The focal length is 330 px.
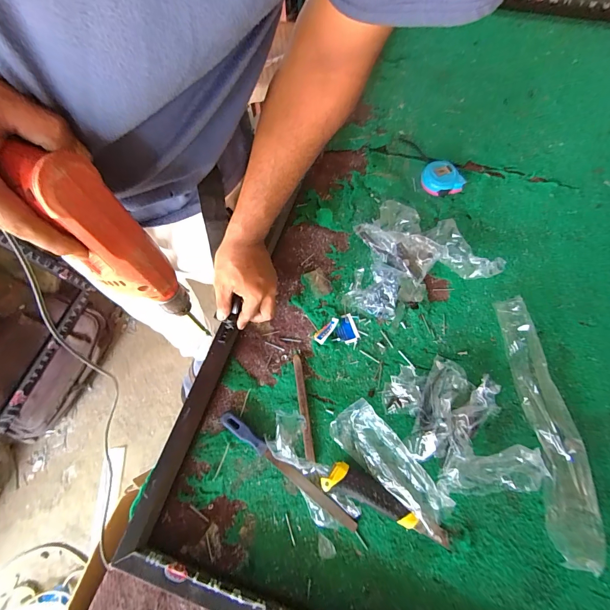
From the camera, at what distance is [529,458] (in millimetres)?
421

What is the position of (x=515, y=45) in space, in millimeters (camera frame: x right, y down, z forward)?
(510, -627, 810)

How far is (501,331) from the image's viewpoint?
1.724ft

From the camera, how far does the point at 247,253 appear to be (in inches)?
17.83

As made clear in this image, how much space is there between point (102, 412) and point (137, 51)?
124.4 cm

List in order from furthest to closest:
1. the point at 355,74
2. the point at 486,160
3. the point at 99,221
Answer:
the point at 486,160
the point at 355,74
the point at 99,221

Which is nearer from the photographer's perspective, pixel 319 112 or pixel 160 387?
pixel 319 112

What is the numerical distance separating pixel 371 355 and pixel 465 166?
0.44m

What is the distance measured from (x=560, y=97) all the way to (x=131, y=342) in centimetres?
145.1

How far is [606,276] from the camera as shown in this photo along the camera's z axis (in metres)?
0.56

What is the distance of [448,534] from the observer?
43.3cm

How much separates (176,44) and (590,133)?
2.746 ft

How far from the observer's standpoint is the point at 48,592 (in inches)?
37.23

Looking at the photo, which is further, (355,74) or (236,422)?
(236,422)

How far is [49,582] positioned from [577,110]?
1.80 metres

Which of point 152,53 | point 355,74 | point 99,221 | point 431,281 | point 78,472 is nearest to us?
point 152,53

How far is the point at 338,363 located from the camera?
1.723 feet

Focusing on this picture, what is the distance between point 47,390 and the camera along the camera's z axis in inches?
43.13

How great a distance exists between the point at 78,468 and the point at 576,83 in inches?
68.08

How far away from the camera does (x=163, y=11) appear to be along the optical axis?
0.576ft

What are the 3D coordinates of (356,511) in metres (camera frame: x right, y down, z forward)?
(0.068, 0.276, 0.445)

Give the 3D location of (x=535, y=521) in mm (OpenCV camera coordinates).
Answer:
(303, 285, 439)

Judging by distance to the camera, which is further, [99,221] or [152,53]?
[99,221]
